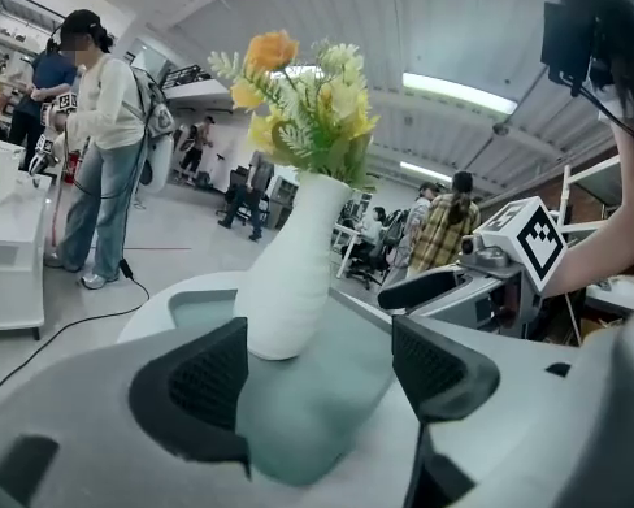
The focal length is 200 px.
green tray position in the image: (347, 393)
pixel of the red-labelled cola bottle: No red-labelled cola bottle in this image
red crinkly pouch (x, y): Not visible
